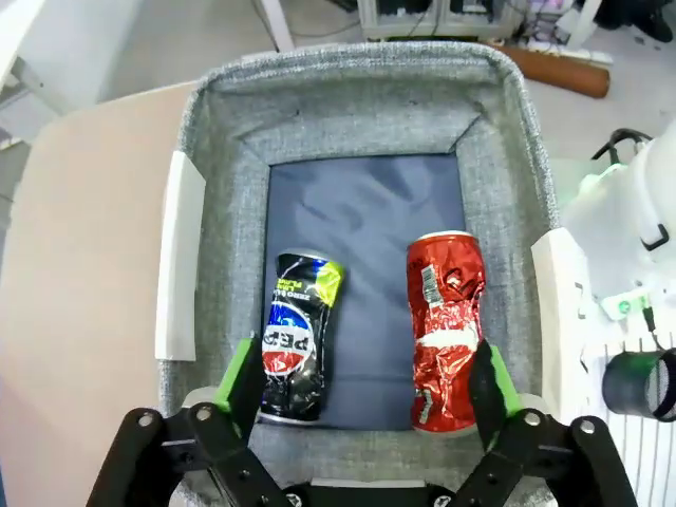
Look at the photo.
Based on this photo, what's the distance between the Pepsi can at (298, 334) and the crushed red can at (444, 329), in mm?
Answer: roughly 92 mm
